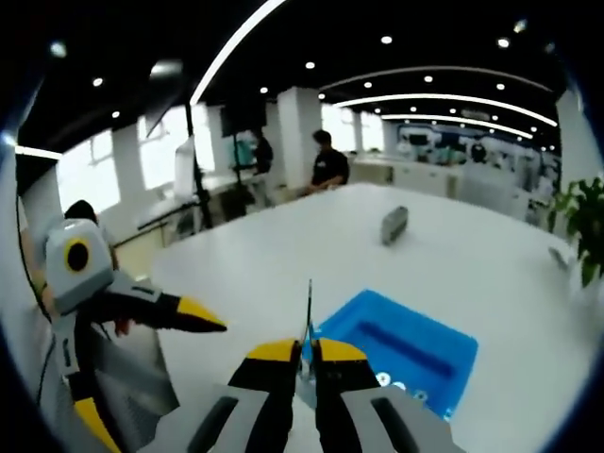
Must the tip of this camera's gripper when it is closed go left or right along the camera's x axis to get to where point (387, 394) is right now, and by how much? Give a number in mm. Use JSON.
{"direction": "right", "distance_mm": 24}

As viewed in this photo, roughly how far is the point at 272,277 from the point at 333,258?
0.453ft

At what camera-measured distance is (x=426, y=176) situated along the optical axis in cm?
207.8

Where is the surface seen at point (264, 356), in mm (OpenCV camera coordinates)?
(-18, 51, 78)

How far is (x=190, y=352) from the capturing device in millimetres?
224

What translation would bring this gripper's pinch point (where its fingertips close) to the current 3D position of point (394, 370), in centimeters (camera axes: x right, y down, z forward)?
(10.1, 8.8, 5.5)

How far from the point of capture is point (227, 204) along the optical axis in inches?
92.58

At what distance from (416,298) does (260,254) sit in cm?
35.3

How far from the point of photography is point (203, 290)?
360 mm

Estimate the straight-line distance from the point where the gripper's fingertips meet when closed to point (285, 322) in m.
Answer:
0.166

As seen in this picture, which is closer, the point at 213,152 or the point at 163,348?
the point at 163,348

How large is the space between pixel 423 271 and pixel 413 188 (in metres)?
2.380

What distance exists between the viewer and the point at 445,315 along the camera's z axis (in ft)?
0.777

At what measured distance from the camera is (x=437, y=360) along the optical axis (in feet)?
0.557

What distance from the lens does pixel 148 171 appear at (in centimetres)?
262.2

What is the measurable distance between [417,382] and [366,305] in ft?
0.408

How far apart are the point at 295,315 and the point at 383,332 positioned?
132mm

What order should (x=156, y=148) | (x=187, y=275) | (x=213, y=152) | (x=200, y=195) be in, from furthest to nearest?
1. (x=213, y=152)
2. (x=156, y=148)
3. (x=200, y=195)
4. (x=187, y=275)

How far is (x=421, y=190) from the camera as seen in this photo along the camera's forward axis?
7.172 feet

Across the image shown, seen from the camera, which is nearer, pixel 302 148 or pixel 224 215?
pixel 224 215

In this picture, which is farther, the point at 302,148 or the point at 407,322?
the point at 302,148

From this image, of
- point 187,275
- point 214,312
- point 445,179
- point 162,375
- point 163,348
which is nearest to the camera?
point 162,375

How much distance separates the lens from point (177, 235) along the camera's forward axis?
1.864 meters

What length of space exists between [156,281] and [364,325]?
0.473 metres

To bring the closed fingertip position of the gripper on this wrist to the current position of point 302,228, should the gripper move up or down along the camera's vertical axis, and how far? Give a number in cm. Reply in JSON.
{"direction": "up", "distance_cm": 10.0}

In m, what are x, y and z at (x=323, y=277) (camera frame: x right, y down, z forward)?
(0.035, 0.068, 0.370)

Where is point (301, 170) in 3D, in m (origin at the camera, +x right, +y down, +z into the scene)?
(-0.059, -1.396, 3.736)
